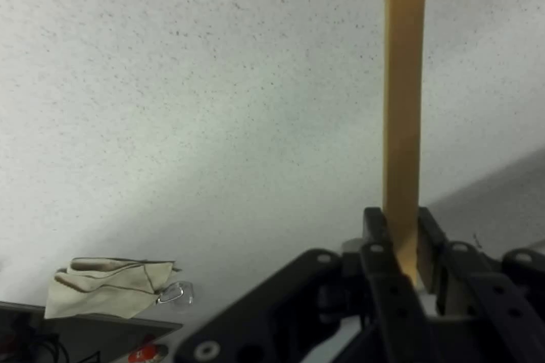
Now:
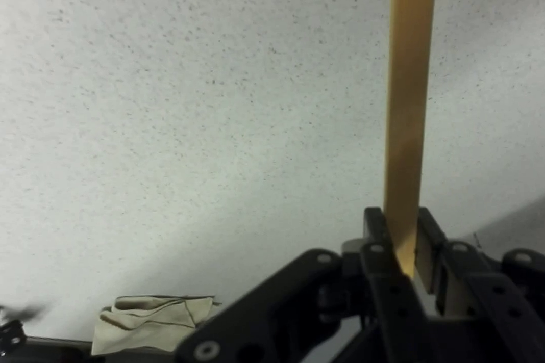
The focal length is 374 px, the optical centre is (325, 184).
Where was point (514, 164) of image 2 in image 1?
[463, 140]
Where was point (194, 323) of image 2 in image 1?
[153, 289]
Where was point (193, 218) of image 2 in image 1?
[154, 176]
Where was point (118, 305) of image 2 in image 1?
[74, 266]
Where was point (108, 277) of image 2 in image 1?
[64, 236]
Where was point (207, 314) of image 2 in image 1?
[166, 281]
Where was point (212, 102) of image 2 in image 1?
[175, 54]
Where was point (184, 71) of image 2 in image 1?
[148, 19]
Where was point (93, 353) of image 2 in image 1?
[46, 316]
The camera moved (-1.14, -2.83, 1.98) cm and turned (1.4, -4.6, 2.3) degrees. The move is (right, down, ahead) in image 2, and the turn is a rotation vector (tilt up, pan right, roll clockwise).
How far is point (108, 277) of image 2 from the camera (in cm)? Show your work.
Match in image 1: (64, 236)
Lens distortion: small
Corrected for the turn = (64, 236) rotated by (-1.4, 4.6, -2.3) degrees = (108, 252)
Disparity in y = 252 − 277 = -25 px
Pixels from centre = 252 − 184 = 68 px
Depth = (focal length × move down − pixels from centre × move ahead) / disparity = (374 × (-2.83) − 68 × 1.98) / (-25) = (-1058.42 − 134.64) / (-25) = -1193.06 / (-25) = 47.7 cm
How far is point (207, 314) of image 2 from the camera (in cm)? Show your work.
Match in image 1: (166, 281)
Lens distortion: small
Corrected for the turn = (166, 281) rotated by (-1.4, 4.6, -2.3) degrees = (203, 293)
Disparity in y = 293 − 314 = -21 px
Pixels from centre = 293 − 184 = 109 px
Depth = (focal length × move down − pixels from centre × move ahead) / disparity = (374 × (-2.83) − 109 × 1.98) / (-21) = (-1058.42 − 215.82) / (-21) = -1274.24 / (-21) = 60.7 cm
